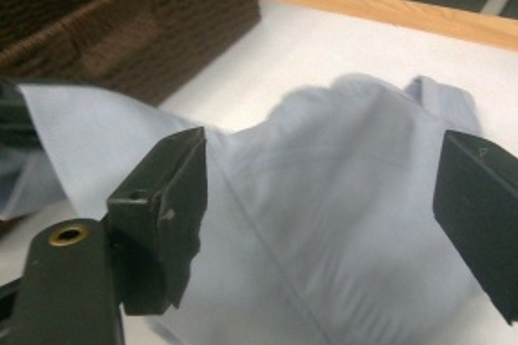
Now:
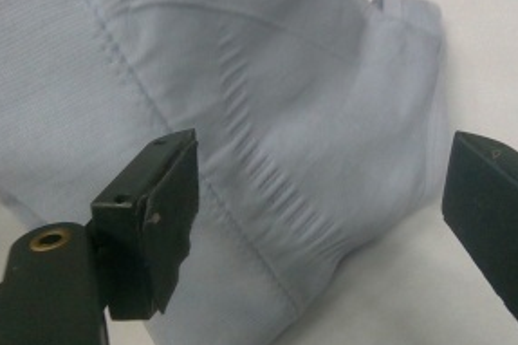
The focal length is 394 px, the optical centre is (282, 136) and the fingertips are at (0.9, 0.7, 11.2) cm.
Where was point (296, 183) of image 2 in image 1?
[356, 277]
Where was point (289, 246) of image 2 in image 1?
[349, 327]
